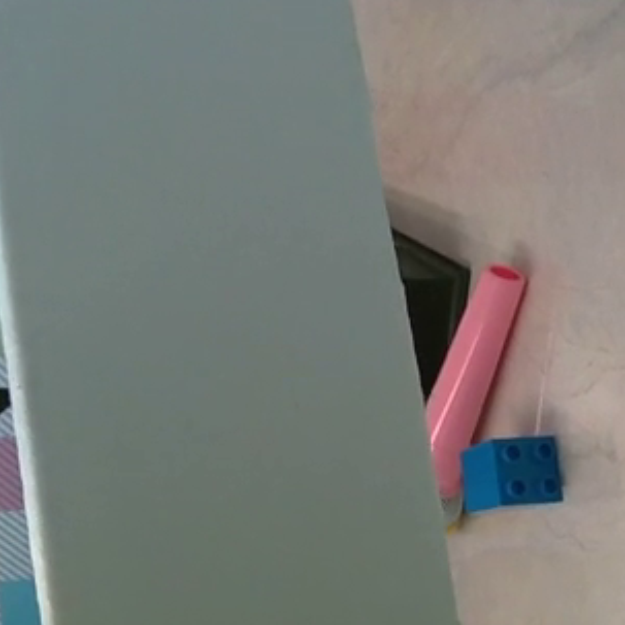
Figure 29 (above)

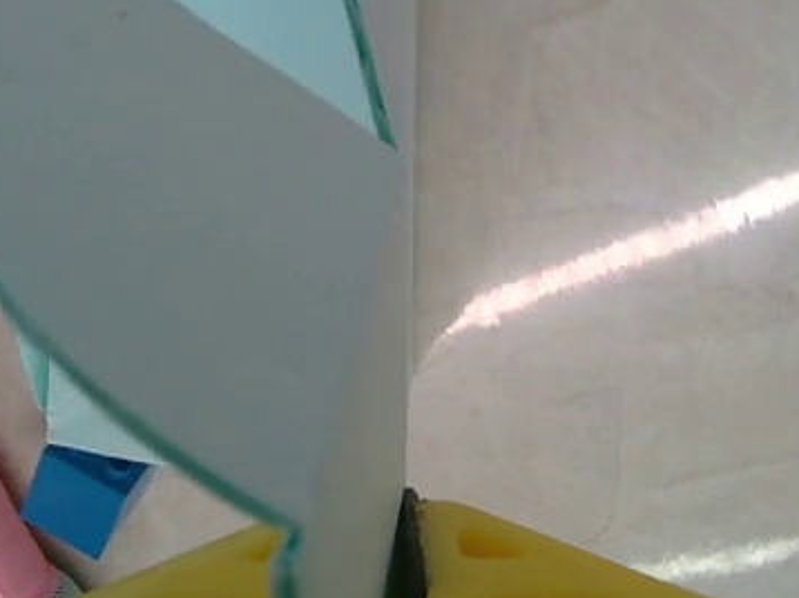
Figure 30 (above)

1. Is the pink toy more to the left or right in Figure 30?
Left
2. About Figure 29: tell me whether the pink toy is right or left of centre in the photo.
Right
